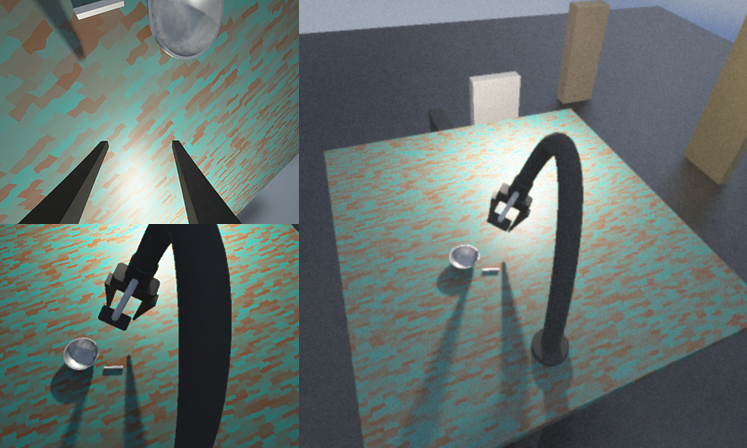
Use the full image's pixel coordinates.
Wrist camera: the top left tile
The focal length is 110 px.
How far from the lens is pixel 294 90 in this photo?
0.271 metres

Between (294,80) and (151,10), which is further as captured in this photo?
(294,80)

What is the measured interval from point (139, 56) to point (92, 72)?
5.5 centimetres

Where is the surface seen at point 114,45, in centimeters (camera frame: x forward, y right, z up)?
(11.6, -3.7, 7.1)

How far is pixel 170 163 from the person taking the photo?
0.207 meters

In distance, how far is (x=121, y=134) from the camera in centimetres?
15.3

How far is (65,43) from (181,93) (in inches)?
5.72

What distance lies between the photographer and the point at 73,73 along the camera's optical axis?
0.112 meters

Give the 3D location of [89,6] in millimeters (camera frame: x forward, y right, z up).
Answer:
(95, -52, 91)

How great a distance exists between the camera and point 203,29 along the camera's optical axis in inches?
5.03

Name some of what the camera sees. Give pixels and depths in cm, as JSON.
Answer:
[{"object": "bowl", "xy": [185, 25], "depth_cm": 13.0}]

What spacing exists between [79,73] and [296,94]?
1.571ft

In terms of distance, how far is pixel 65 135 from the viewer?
0.425ft

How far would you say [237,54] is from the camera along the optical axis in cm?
17.5

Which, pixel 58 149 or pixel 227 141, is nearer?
pixel 58 149

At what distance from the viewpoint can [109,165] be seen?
0.164m

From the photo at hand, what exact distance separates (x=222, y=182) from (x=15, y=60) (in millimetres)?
456

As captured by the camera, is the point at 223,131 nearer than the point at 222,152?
Yes
